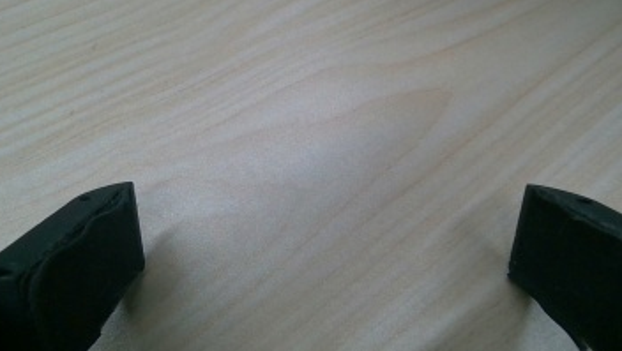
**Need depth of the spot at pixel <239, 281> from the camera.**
0.094 metres, roughly.

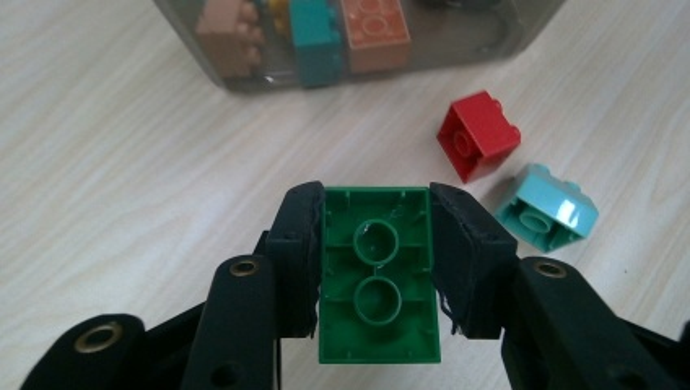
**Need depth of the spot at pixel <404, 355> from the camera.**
0.089 metres, roughly.

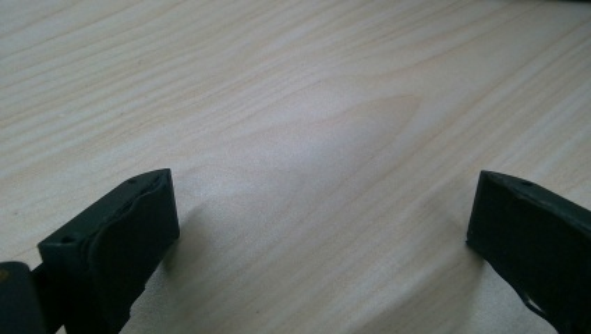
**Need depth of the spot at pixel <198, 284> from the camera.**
0.090 metres, roughly.

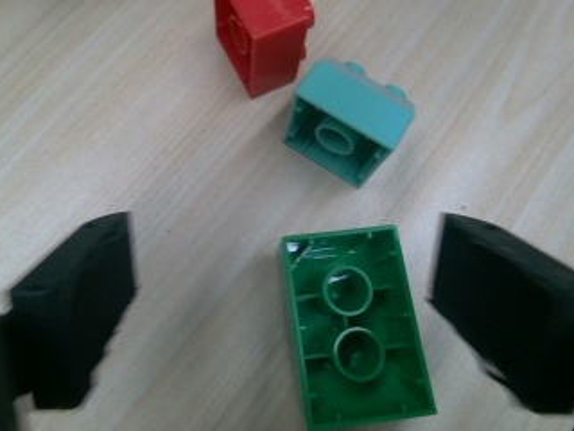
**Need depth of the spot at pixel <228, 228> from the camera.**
0.129 metres, roughly.

